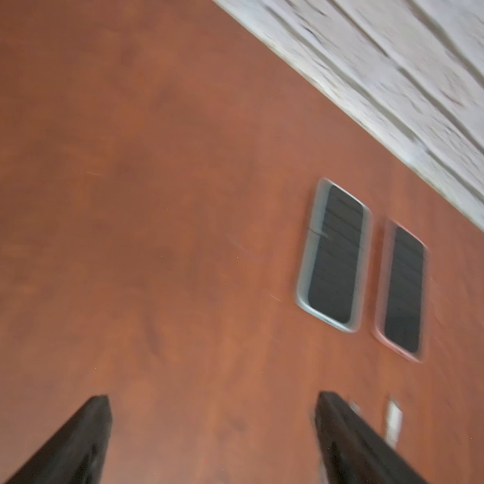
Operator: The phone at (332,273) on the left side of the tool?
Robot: No.
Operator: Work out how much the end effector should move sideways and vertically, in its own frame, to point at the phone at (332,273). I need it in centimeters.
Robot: right: 12.0 and down: 6.2
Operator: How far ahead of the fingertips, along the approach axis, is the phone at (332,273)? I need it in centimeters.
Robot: 17.6
